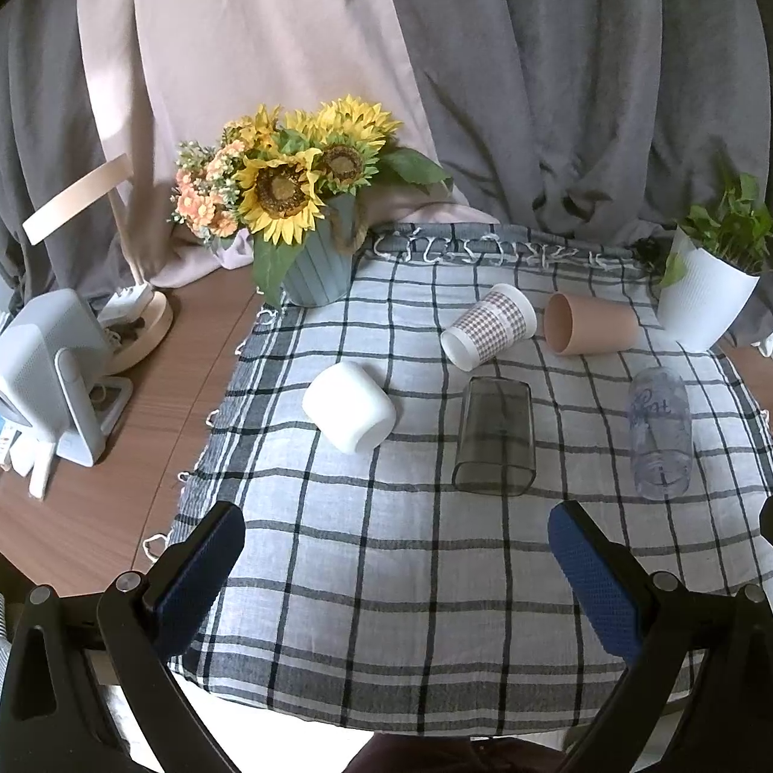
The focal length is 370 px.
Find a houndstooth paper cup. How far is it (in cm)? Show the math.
Location: (488, 326)
Edge pixels: (475, 304), (500, 351)
Size in the image = sqrt((500 - 475)**2 + (351 - 304)**2) = 53 px
True size ~ 5.7 cm
Distance from the camera = focal length * true size / size in the image = 370 * 5.7 / 53 = 39.8 cm
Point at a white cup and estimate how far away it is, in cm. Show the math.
Location: (349, 406)
Edge pixels: (322, 433), (378, 384)
Size in the image = sqrt((378 - 322)**2 + (433 - 384)**2) = 74 px
True size ~ 6.5 cm
Distance from the camera = focal length * true size / size in the image = 370 * 6.5 / 74 = 32.5 cm
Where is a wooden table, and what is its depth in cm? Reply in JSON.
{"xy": [117, 472], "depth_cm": 34.5}
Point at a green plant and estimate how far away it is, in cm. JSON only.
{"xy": [702, 296], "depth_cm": 34.6}
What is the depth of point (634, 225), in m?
0.484
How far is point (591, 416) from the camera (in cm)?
35.5
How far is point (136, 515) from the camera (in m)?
0.312
